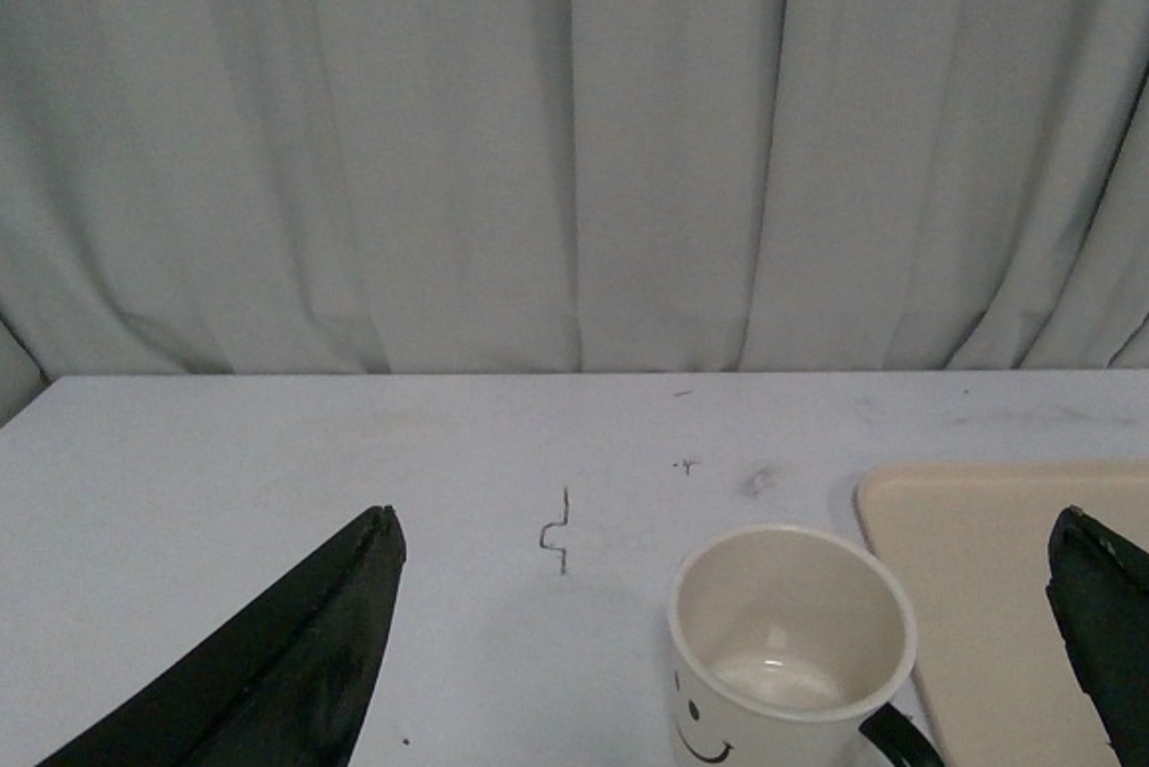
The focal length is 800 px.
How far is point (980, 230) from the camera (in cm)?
53.0
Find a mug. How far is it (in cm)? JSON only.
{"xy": [789, 622], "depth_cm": 36.6}
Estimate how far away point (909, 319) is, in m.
0.57
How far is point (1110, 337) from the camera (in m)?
0.59
